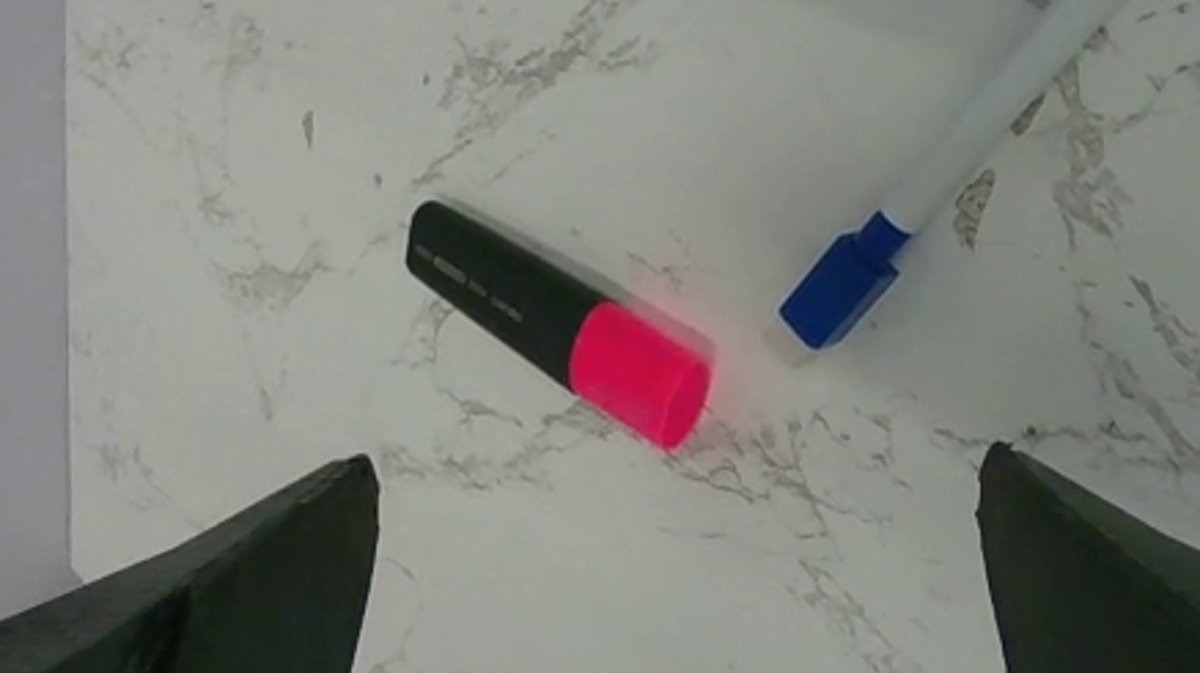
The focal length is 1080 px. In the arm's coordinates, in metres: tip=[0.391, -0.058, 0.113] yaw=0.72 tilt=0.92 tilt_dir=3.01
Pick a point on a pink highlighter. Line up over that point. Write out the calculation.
Pink highlighter: at (558, 322)
Spot straight below the gripper: (988, 349)
Offset right in the picture ≈ -0.106 m
Offset up in the picture ≈ -0.006 m (as if seen from straight overhead; perspective puts the point's pixel above the landing spot)
Picture right, in the arm's axes = (cos(yaw), sin(yaw)) = (cos(0.72), sin(0.72)) = (0.752, 0.659)
Picture up, in the arm's axes = (-sin(yaw), cos(yaw)) = (-0.659, 0.752)
Move = offset right × picture right + offset up × picture up = -0.106 × (0.752, 0.659) + (-0.006) × (-0.659, 0.752) = (-0.076, -0.074) m
Goal = tip + move = (0.391, -0.058) + (-0.076, -0.074) = (0.315, -0.132) m
Length of the move = √((-0.076)² + (-0.074)²) = 0.106 m
Already lined up (within 0.02 m)? 0.106 ≥ 0.02, so no
